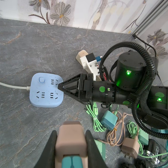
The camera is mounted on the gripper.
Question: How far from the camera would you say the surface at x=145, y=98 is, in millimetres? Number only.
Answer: 198

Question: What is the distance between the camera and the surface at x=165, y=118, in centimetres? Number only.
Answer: 19.2

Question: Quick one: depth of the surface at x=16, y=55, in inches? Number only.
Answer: 11.5

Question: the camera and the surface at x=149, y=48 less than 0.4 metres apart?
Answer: No

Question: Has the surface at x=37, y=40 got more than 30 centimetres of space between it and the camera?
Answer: Yes

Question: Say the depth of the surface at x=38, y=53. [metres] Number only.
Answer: 0.334

